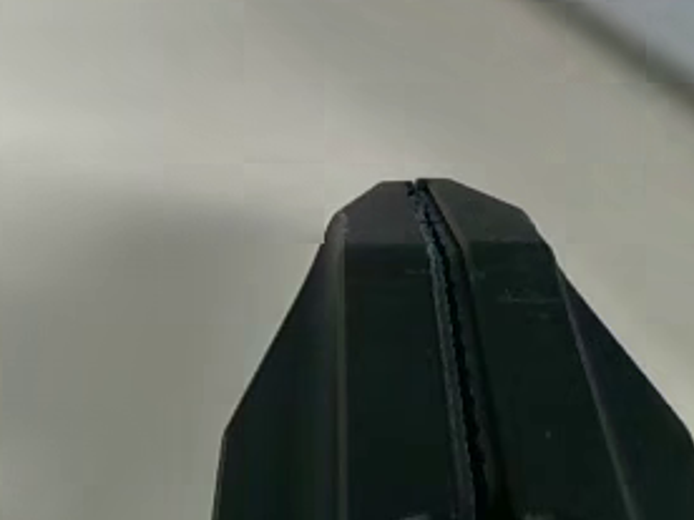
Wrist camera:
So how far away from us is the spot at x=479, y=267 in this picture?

7.4 cm

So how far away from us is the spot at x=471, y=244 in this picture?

7.7 cm

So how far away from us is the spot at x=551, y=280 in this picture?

7.4 cm

